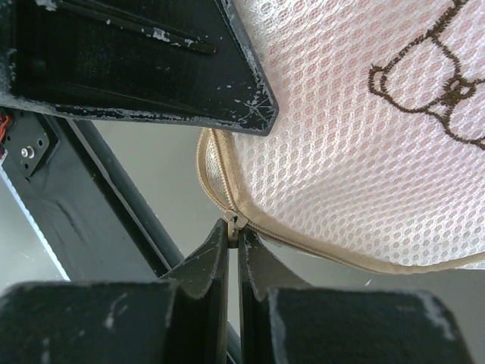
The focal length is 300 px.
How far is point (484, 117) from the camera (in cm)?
10.6
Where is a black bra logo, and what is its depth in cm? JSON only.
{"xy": [457, 89], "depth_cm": 10.3}
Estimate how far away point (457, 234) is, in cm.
12.5
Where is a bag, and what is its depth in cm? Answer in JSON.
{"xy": [364, 178], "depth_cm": 11.9}
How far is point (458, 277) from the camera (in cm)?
17.7
